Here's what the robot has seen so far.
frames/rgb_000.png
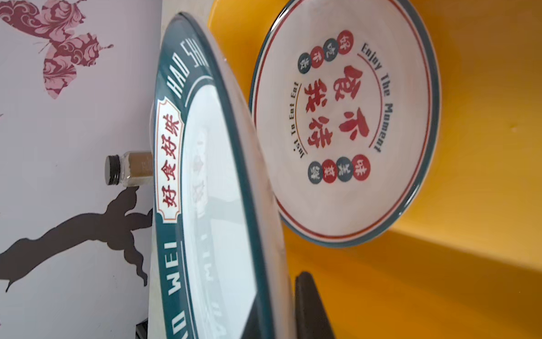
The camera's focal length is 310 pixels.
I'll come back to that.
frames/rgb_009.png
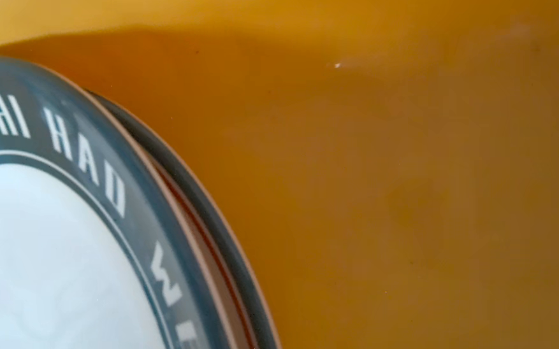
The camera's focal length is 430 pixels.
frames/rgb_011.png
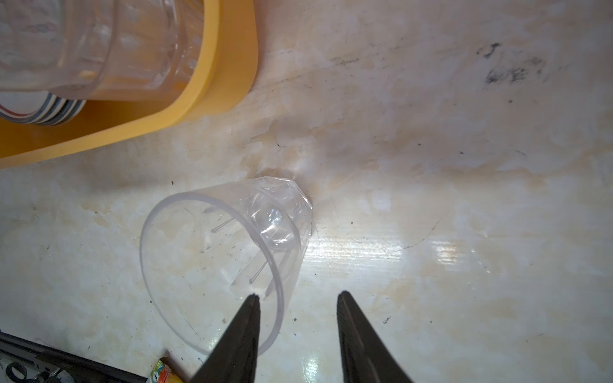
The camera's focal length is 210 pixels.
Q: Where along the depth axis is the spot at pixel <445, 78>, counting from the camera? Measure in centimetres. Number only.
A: 13.2
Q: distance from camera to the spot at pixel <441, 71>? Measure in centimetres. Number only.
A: 13.2
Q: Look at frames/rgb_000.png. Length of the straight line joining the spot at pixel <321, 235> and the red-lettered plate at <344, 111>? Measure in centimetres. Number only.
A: 9.1
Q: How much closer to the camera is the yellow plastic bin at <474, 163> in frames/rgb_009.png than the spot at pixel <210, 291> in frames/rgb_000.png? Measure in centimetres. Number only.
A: 8.0
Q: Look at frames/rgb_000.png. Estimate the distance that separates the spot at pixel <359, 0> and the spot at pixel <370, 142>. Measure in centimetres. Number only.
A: 9.7
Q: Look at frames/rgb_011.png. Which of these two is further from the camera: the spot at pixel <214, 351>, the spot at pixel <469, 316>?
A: spot at pixel <469, 316>
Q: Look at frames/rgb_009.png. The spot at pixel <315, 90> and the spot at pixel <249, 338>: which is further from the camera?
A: spot at pixel <315, 90>
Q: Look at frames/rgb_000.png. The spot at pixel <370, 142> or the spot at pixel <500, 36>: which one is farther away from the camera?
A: spot at pixel <370, 142>
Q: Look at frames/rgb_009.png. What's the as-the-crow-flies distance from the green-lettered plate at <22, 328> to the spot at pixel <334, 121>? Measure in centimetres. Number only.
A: 11.4
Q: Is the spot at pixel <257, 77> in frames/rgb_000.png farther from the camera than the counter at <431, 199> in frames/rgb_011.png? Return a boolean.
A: True
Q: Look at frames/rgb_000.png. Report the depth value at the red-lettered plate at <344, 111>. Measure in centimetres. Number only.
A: 23.5
